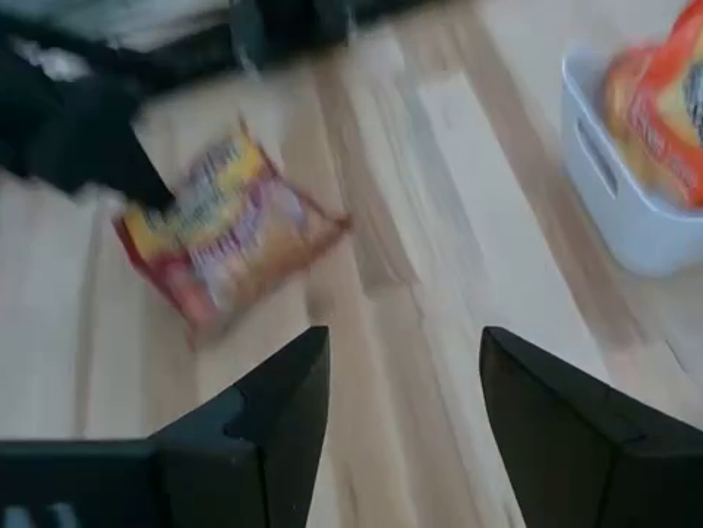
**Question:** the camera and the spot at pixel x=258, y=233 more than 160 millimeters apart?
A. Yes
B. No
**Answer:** A

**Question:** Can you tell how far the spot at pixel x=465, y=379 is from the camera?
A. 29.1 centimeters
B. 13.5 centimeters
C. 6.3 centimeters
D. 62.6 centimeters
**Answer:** A

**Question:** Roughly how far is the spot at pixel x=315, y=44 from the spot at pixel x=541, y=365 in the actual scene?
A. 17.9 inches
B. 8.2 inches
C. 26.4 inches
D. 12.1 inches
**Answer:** A

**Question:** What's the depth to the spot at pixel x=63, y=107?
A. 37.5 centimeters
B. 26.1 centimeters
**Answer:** B

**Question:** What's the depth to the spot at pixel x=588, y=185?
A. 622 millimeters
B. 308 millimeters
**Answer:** B

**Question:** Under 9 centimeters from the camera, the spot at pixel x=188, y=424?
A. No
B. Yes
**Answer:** B

